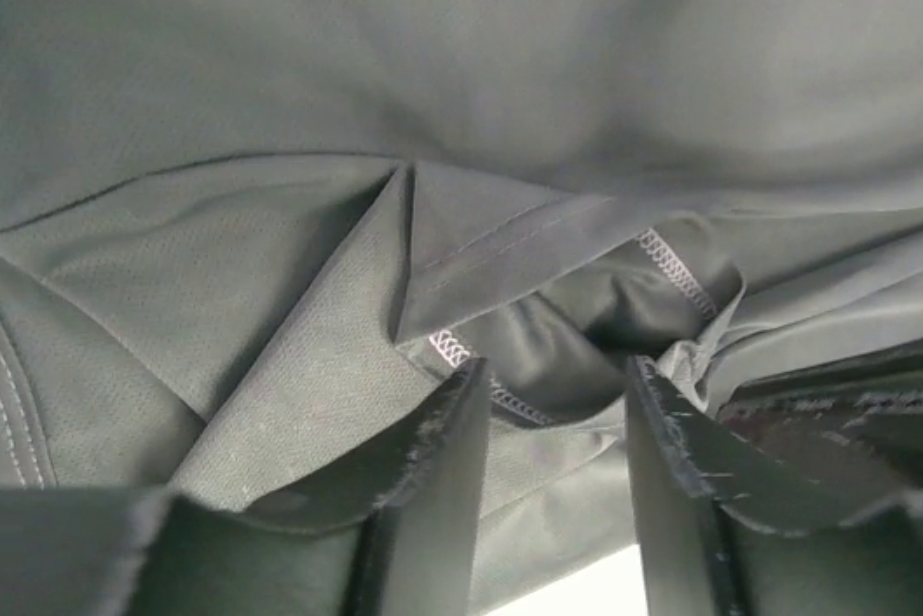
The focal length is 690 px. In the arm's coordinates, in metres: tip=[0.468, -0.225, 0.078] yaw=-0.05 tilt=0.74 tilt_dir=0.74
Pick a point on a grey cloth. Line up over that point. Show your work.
Grey cloth: at (330, 121)
Spot straight below the gripper: (465, 297)
Gap right in the picture ~ -0.026 m
Gap up in the picture ~ 0.047 m
Picture right, in the arm's axes = (cos(yaw), sin(yaw)) = (cos(-0.05), sin(-0.05)) = (0.999, -0.050)
Picture up, in the arm's axes = (-sin(yaw), cos(yaw)) = (0.050, 0.999)
Move = gap right * picture right + gap up * picture up = -0.026 * (0.999, -0.050) + 0.047 * (0.050, 0.999) = (-0.024, 0.048) m
Goal = tip + move = (0.468, -0.225) + (-0.024, 0.048) = (0.444, -0.177) m
Length of the move = sqrt((-0.024)**2 + 0.048**2) = 0.054 m
Lined up before the move (within 0.02 m)? 0.054 >= 0.02, so no
